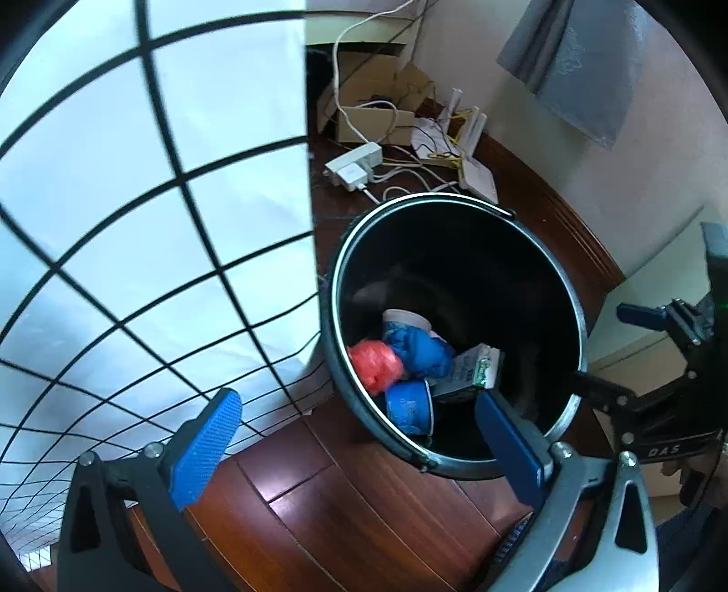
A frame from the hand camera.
Tell me: the spot at [278, 391] or the spot at [493, 161], which is nearer the camera? Answer: The spot at [278, 391].
Determine whether the spot at [487, 281] is positioned at a distance of less than 200 millimetres from the camera. Answer yes or no. Answer: No.
How long would a straight line from the spot at [151, 303] to the spot at [487, 281] be, in mm? Answer: 321 millimetres.
I want to know how far the spot at [151, 303] is from the camera. Report lengths in mm. Answer: 81 millimetres.
